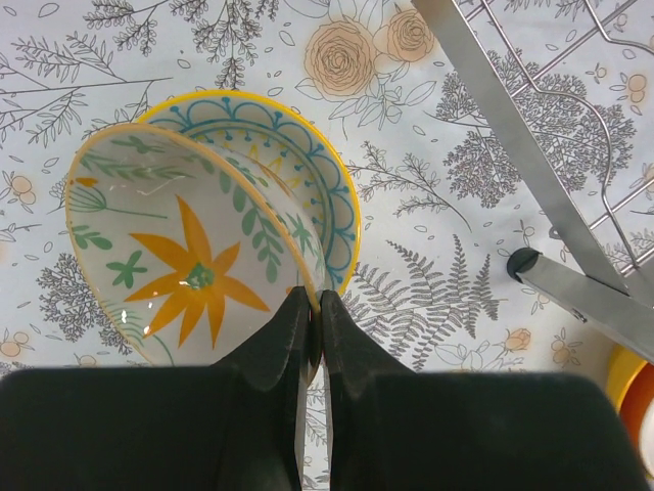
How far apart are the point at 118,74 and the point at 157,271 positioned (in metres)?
0.111

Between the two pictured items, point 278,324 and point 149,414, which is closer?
point 149,414

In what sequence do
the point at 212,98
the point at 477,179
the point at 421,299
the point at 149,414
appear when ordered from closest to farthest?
the point at 149,414, the point at 212,98, the point at 477,179, the point at 421,299

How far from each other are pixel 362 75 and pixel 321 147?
0.095 meters

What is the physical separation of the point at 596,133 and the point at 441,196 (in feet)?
0.335

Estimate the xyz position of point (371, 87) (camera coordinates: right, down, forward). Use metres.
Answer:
(0.029, -0.091, 0.224)

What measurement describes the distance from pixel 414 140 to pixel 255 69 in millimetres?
98

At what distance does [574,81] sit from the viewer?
23.2cm

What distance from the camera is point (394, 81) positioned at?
0.224 meters

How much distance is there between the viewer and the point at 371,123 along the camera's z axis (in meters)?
0.229

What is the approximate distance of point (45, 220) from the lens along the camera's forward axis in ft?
0.752

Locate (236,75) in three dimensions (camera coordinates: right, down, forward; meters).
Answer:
(-0.045, -0.094, 0.216)

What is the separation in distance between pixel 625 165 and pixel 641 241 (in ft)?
0.184

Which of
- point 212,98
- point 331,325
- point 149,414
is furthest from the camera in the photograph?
point 212,98

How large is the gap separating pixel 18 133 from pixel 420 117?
223mm

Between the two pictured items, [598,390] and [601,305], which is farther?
[601,305]

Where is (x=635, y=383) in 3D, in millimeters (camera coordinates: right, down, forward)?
(190, 80, 237)

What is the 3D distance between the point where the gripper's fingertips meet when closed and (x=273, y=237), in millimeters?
37

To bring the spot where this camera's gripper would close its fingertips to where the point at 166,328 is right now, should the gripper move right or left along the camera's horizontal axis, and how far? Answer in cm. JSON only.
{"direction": "left", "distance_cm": 6.9}

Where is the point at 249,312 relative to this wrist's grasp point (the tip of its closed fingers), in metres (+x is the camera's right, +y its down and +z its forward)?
(-0.031, 0.012, 0.039)

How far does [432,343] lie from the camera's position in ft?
0.904

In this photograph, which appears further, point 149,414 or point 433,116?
point 433,116

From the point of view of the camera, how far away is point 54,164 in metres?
0.221

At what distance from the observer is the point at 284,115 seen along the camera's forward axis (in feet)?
0.479

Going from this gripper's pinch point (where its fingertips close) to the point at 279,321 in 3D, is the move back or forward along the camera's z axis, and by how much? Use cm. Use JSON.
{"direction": "back", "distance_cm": 4.2}

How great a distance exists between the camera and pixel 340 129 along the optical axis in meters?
0.229

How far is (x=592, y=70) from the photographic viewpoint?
232 millimetres
